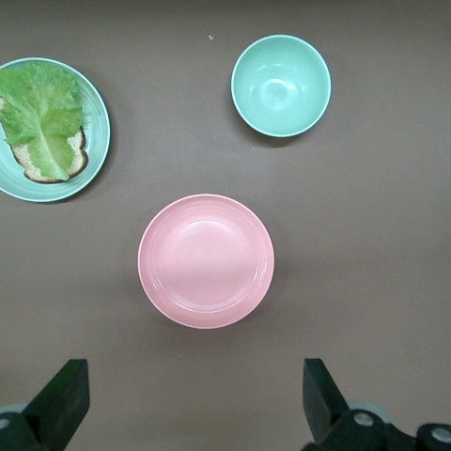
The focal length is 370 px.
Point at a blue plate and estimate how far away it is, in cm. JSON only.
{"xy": [280, 77], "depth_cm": 53.0}
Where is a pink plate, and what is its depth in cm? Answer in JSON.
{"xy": [205, 254], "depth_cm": 54.9}
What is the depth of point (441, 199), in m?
0.558
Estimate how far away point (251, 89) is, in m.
0.525
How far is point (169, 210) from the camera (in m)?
0.526
